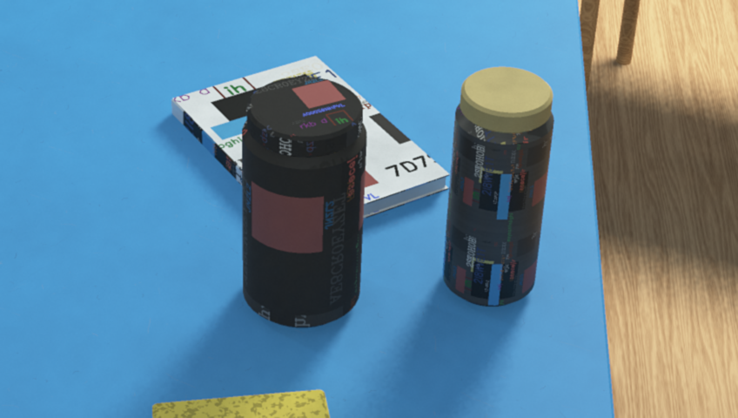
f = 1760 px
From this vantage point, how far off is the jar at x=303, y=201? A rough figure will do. 1055 mm
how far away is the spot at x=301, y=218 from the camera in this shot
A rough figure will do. 1062 mm
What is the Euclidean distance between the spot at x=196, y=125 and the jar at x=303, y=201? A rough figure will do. 250 mm
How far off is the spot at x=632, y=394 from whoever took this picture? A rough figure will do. 2457 mm
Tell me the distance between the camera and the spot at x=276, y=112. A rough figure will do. 1053 mm
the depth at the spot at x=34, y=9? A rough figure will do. 1432 mm
